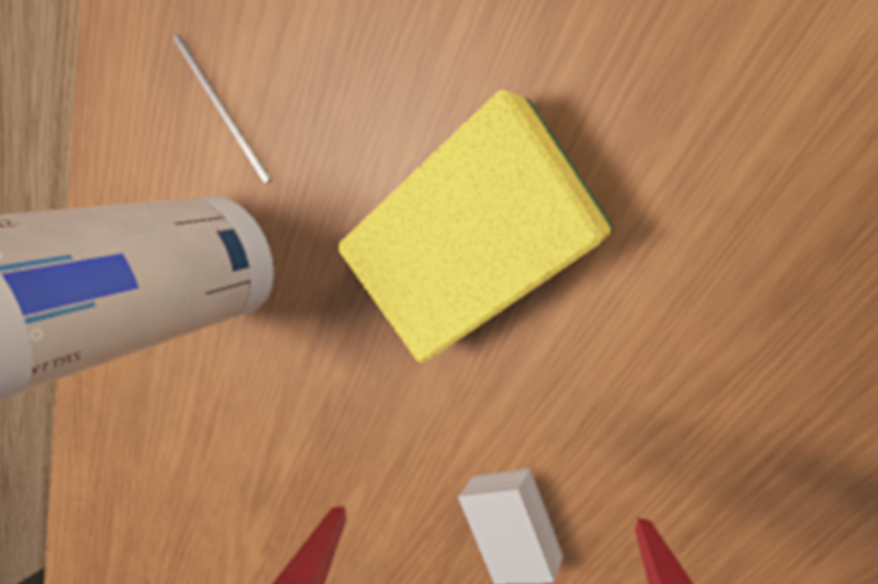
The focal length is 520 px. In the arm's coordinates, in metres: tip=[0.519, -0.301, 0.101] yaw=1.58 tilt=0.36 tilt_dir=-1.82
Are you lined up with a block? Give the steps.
Block: pixel (512, 527)
Going straight down, the gripper lands at: (561, 400)
Offset right in the picture: about -0.014 m
Offset up in the picture: about -0.061 m
Picture right, in the arm's axes = (cos(yaw), sin(yaw)) = (cos(1.58), sin(1.58)) = (-0.009, 1.000)
Picture up, in the arm's axes = (-sin(yaw), cos(yaw)) = (-1.000, -0.009)
Move = offset right * picture right + offset up * picture up = -0.014 * (-0.009, 1.000) + (-0.061) * (-1.000, -0.009) = (0.061, -0.013) m
Target = tip + move = (0.519, -0.301) + (0.061, -0.013) = (0.580, -0.314) m
Distance to move = sqrt(0.061^2 + (-0.013)^2) = 0.062 m
Lined up (within 0.02 m)? 0.062 >= 0.02, so no
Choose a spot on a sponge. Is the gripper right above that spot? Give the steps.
Sponge: pixel (475, 226)
Going straight down, the gripper lands at: (561, 400)
Offset right in the picture: about -0.032 m
Offset up in the picture: about 0.077 m
Picture right, in the arm's axes = (cos(yaw), sin(yaw)) = (cos(1.58), sin(1.58)) = (-0.009, 1.000)
Picture up, in the arm's axes = (-sin(yaw), cos(yaw)) = (-1.000, -0.009)
Move = offset right * picture right + offset up * picture up = -0.032 * (-0.009, 1.000) + 0.077 * (-1.000, -0.009) = (-0.077, -0.033) m
Target = tip + move = (0.519, -0.301) + (-0.077, -0.033) = (0.442, -0.334) m
Distance to move = sqrt((-0.077)^2 + (-0.033)^2) = 0.084 m
Lined up (within 0.02 m)? 0.084 >= 0.02, so no
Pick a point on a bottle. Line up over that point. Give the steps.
Bottle: pixel (118, 282)
Going straight down, the gripper lands at: (561, 400)
Offset right in the picture: about -0.157 m
Offset up in the picture: about 0.052 m
Picture right, in the arm's axes = (cos(yaw), sin(yaw)) = (cos(1.58), sin(1.58)) = (-0.009, 1.000)
Picture up, in the arm's axes = (-sin(yaw), cos(yaw)) = (-1.000, -0.009)
Move = offset right * picture right + offset up * picture up = -0.157 * (-0.009, 1.000) + 0.052 * (-1.000, -0.009) = (-0.051, -0.157) m
Target = tip + move = (0.519, -0.301) + (-0.051, -0.157) = (0.468, -0.458) m
Distance to move = sqrt((-0.051)^2 + (-0.157)^2) = 0.165 m
Lined up already (within 0.02 m)? 0.165 >= 0.02, so no
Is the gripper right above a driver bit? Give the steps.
Driver bit: pixel (222, 108)
Going straight down, the gripper lands at: (561, 400)
Offset right in the picture: about -0.171 m
Offset up in the picture: about 0.117 m
Picture right, in the arm's axes = (cos(yaw), sin(yaw)) = (cos(1.58), sin(1.58)) = (-0.009, 1.000)
Picture up, in the arm's axes = (-sin(yaw), cos(yaw)) = (-1.000, -0.009)
Move = offset right * picture right + offset up * picture up = -0.171 * (-0.009, 1.000) + 0.117 * (-1.000, -0.009) = (-0.115, -0.172) m
Target = tip + move = (0.519, -0.301) + (-0.115, -0.172) = (0.404, -0.473) m
Distance to move = sqrt((-0.115)^2 + (-0.172)^2) = 0.207 m
Lined up (within 0.02 m)? 0.207 >= 0.02, so no
